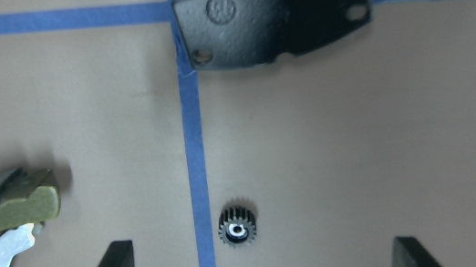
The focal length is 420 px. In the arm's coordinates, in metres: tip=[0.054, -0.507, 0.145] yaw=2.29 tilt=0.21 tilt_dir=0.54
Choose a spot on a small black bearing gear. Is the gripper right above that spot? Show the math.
Small black bearing gear: pixel (238, 230)
Spot straight below the gripper: (254, 149)
Gap right in the image ≈ -0.010 m
Gap up in the image ≈ -0.052 m
Image right, in the arm's axes = (cos(yaw), sin(yaw)) = (cos(2.29), sin(2.29)) = (-0.659, 0.752)
Image up, in the arm's axes = (-sin(yaw), cos(yaw)) = (-0.752, -0.659)
Move = gap right × image right + gap up × image up = -0.010 × (-0.659, 0.752) + (-0.052) × (-0.752, -0.659) = (0.046, 0.027) m
Target = tip + move = (0.054, -0.507) + (0.046, 0.027) = (0.100, -0.480) m
Distance to move = √(0.046² + 0.027²) = 0.053 m
Lined up (within 0.02 m)? 0.053 ≥ 0.02, so no
